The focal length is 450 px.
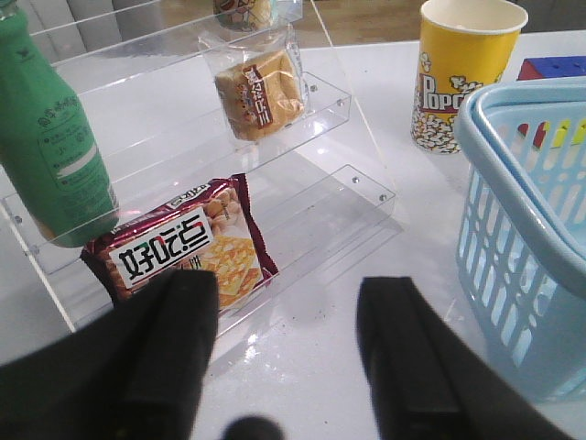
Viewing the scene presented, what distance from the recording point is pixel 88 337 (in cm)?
8.2

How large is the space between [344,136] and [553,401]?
414mm

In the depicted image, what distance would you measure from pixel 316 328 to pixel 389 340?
353 mm

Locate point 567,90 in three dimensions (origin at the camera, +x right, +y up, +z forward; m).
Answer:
(0.231, 0.093, 0.383)

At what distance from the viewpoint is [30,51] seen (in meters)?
0.289

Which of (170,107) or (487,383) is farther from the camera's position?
(170,107)

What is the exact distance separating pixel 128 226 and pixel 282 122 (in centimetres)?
19.4

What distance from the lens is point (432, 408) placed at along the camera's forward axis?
0.233 ft

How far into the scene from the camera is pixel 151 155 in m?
0.635

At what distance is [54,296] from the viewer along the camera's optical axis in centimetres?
33.7

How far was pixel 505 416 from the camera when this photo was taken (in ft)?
0.225

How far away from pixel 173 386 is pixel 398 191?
518mm

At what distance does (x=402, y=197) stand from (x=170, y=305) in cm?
49.0

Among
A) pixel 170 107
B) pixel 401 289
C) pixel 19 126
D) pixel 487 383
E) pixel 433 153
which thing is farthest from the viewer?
pixel 170 107

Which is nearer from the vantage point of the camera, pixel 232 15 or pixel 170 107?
pixel 232 15

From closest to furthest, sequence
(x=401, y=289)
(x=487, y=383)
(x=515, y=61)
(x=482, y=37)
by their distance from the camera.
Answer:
(x=487, y=383) < (x=401, y=289) < (x=482, y=37) < (x=515, y=61)

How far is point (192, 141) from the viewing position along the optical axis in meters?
0.655

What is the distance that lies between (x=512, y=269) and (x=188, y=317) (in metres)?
0.323

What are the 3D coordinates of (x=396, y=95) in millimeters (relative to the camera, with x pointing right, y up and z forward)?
(170, 171, 740)

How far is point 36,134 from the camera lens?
0.989 feet

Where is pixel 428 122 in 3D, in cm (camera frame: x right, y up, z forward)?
(18.0, 10.3, 59.9)

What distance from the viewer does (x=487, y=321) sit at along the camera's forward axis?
0.406 metres
